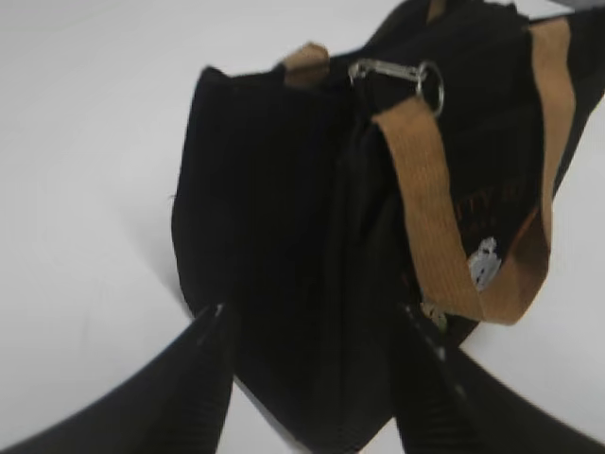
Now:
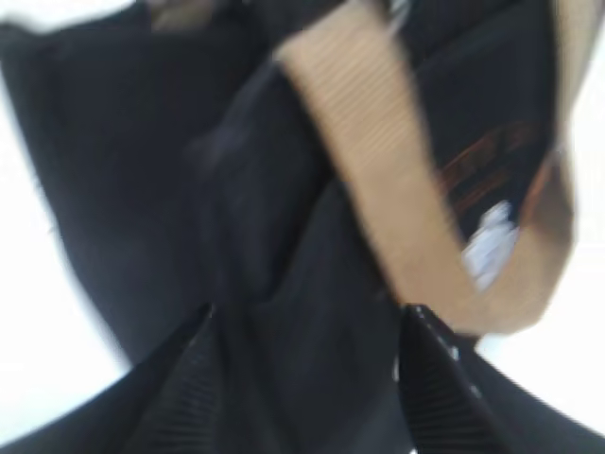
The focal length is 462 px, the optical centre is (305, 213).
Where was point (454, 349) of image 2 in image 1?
on the gripper
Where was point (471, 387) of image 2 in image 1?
on the gripper
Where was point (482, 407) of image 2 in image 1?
on the gripper
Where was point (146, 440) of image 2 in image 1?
on the gripper
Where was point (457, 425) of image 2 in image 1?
on the gripper
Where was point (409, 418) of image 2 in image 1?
on the gripper
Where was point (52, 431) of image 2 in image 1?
on the gripper
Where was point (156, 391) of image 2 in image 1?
on the gripper
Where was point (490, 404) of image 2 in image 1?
on the gripper
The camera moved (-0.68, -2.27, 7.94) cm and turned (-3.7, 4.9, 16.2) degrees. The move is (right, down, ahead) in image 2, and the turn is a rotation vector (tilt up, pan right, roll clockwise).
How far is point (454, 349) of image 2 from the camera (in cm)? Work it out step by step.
In image 1: it moves with the camera, so can't triangulate
Depth by eye ≈ 9.3 cm
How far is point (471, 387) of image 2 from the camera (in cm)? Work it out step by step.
In image 1: it moves with the camera, so can't triangulate
Depth by eye ≈ 7.9 cm
